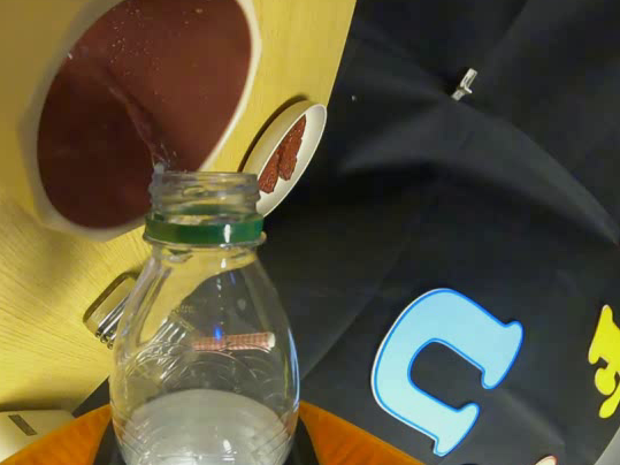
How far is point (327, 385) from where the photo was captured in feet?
1.88

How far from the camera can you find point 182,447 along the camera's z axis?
84mm

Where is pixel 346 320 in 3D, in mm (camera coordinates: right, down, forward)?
(68, 170, 631)

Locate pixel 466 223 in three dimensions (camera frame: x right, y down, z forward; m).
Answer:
(0.346, -0.024, 0.778)

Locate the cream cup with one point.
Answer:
[4,65]

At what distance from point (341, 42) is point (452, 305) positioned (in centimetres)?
55.4

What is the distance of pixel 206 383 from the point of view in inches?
3.42

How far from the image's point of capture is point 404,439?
0.56 m

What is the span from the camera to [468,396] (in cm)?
61.0

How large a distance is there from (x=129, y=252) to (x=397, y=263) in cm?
50.4

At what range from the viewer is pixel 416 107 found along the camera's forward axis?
869mm

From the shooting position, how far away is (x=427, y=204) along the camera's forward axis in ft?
2.56

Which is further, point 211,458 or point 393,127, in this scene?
point 393,127

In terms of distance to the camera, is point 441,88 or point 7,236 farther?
point 441,88

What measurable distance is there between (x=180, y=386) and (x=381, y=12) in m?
0.97

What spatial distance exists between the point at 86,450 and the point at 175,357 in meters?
0.05

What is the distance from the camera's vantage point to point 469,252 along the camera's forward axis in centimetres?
74.4

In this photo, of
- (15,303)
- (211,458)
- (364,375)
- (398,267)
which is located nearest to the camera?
(211,458)

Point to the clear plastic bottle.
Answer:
(205, 370)
